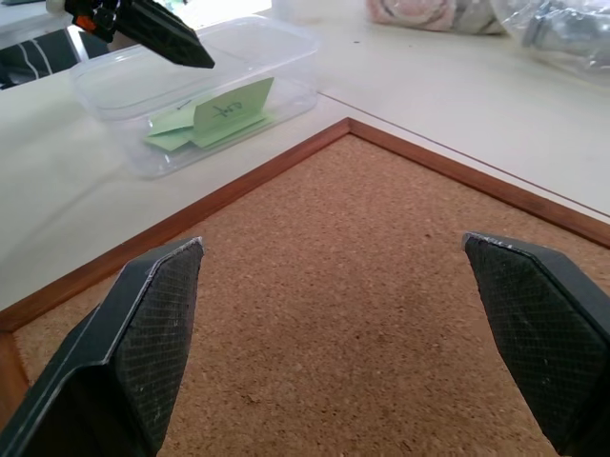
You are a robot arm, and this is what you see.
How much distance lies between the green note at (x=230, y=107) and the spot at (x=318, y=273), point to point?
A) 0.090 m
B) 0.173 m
B) 0.173 m
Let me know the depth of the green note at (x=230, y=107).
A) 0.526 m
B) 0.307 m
B) 0.307 m
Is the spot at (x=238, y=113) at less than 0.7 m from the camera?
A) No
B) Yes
B) Yes
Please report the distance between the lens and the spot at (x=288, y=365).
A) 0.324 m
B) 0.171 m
B) 0.171 m
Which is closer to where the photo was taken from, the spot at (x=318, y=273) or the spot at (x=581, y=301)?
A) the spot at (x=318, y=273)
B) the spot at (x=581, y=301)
B) the spot at (x=581, y=301)
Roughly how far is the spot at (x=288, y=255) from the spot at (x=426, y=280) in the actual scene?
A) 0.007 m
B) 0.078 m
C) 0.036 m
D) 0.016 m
B) 0.078 m
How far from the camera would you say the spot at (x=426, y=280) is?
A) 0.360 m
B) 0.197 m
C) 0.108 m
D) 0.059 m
B) 0.197 m
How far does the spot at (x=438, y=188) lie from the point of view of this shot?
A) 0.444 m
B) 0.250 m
B) 0.250 m
